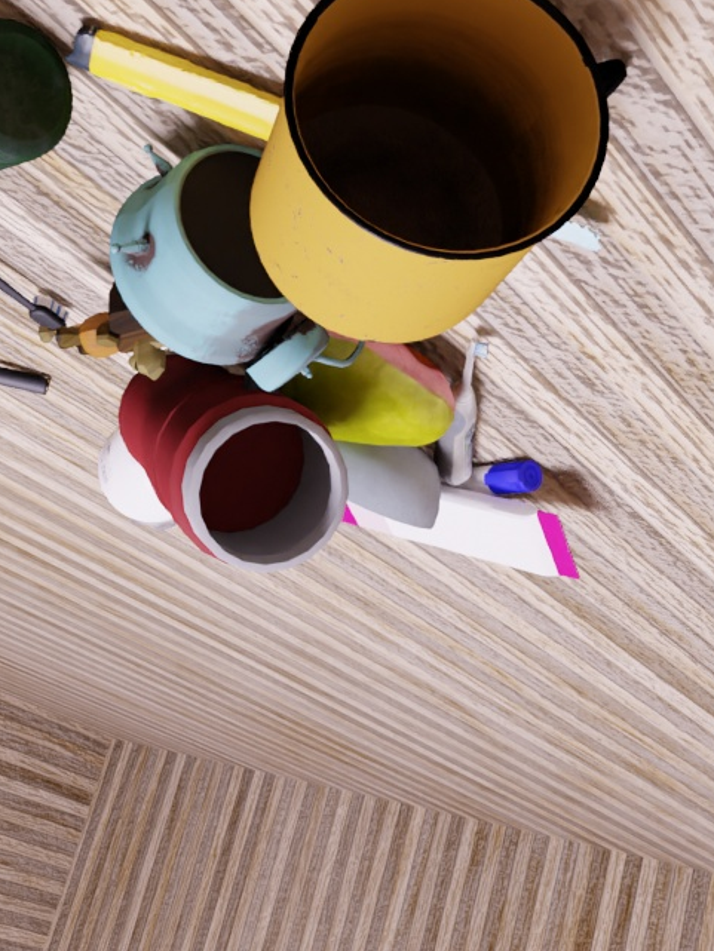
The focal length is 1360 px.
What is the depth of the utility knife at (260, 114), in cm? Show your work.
Edge pixels: (71, 40), (602, 245)
Real span across the line of sight ≈ 22.2 cm
Span in pixels = √((602 - 71)² + (245 - 40)²) = 569 px
Distance from the camera = focal length · real span / span in pixels = 1360 · 22.2 / 569 = 53.1 cm
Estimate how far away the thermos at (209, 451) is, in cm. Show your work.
Edge pixels: (118, 416), (342, 519)
Real span across the line of sight ≈ 12.9 cm
Span in pixels = √((342 - 118)² + (519 - 416)²) = 247 px
Distance from the camera = focal length · real span / span in pixels = 1360 · 12.9 / 247 = 71.0 cm
